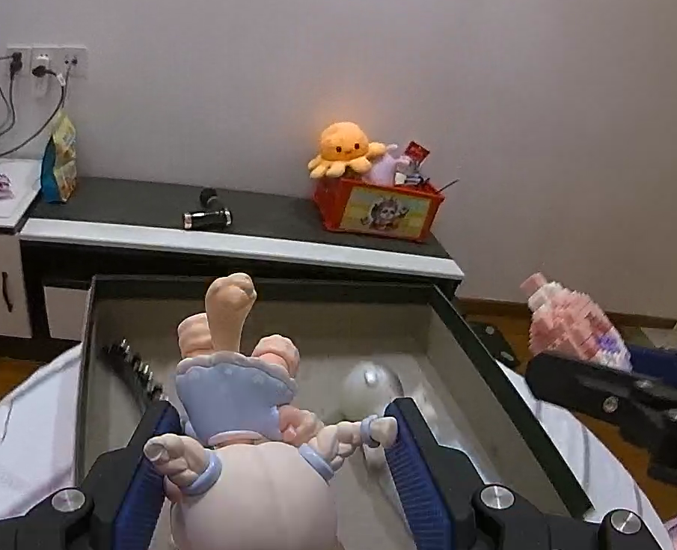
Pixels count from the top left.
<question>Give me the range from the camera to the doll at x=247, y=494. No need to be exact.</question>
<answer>0.1 m</answer>
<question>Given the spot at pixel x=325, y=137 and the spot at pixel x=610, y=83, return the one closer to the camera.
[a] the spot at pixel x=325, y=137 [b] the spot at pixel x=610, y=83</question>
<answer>a</answer>
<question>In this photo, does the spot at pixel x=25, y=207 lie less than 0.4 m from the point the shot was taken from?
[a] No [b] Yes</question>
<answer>a</answer>
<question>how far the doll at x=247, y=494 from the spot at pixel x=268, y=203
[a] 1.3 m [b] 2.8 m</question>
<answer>a</answer>
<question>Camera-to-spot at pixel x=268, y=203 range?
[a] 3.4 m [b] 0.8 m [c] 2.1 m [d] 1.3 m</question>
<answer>d</answer>
